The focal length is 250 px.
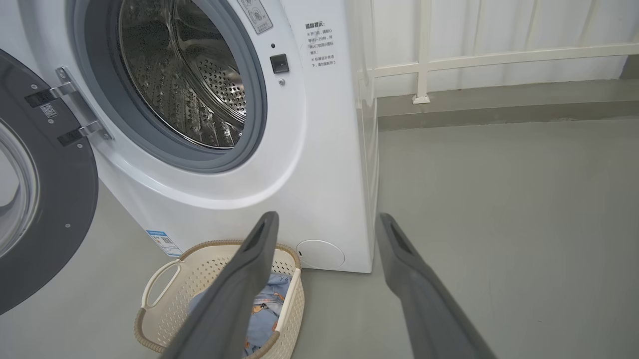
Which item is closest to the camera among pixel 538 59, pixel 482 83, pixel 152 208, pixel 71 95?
pixel 71 95

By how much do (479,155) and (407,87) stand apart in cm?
44.6

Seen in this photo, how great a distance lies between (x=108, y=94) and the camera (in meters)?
0.401

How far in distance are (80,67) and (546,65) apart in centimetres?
142.0

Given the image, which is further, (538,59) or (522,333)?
(538,59)

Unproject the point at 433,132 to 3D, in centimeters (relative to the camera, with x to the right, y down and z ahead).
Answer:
(46.1, -18.9, 98.1)

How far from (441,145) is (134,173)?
3.013 ft

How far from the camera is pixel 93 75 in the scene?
1.233ft

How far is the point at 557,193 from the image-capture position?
61.1 centimetres

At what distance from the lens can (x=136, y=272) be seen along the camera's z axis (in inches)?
26.44

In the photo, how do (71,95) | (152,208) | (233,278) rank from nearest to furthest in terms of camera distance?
(233,278)
(71,95)
(152,208)

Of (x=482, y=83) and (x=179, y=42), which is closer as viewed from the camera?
(x=179, y=42)

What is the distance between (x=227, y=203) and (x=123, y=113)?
240 mm

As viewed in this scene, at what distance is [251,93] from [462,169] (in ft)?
2.274

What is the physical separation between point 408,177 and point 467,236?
266 millimetres

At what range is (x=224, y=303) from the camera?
61 mm

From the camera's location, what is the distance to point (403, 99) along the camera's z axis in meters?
1.088

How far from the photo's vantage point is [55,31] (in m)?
0.342

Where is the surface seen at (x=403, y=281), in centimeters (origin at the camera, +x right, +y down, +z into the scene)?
(2.6, 3.1, 7.4)

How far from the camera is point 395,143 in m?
0.968

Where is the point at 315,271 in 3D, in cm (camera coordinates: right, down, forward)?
(-0.5, 21.2, 56.6)

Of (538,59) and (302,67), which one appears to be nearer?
(302,67)

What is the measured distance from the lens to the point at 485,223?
0.584 metres
